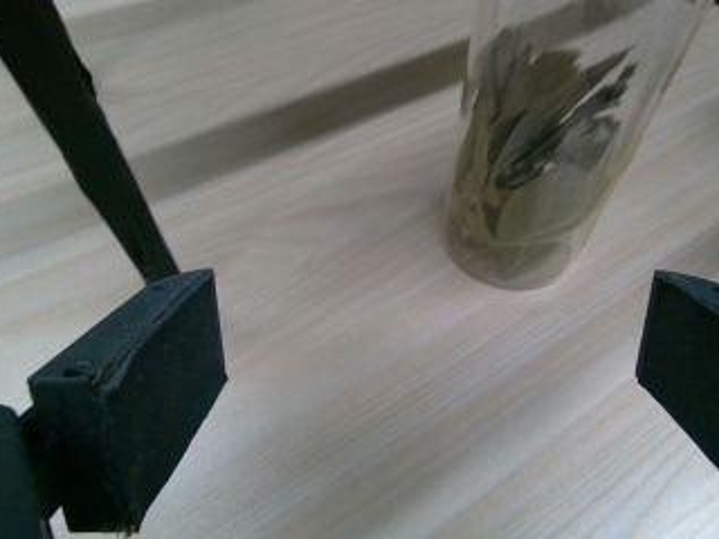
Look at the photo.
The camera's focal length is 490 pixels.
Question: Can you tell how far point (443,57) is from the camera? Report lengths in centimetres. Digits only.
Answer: 33.1

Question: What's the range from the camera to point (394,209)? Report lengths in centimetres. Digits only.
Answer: 24.7

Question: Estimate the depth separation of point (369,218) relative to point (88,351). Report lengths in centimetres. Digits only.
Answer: 17.8

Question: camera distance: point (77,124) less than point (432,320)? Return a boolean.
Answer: true

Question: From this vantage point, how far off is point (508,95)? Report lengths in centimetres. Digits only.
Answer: 14.8

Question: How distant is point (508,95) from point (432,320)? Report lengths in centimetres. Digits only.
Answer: 9.8

